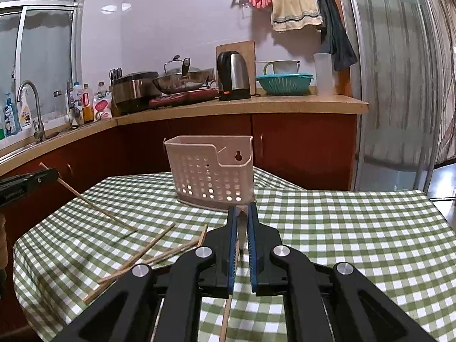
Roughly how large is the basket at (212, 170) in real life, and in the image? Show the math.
True span ≈ 15.5 cm
Edge pixels: (209, 136), (209, 208)
Span in the image = 208 - 136 = 72 px
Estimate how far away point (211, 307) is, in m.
0.21
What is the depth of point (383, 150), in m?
1.30
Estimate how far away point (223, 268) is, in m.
0.07
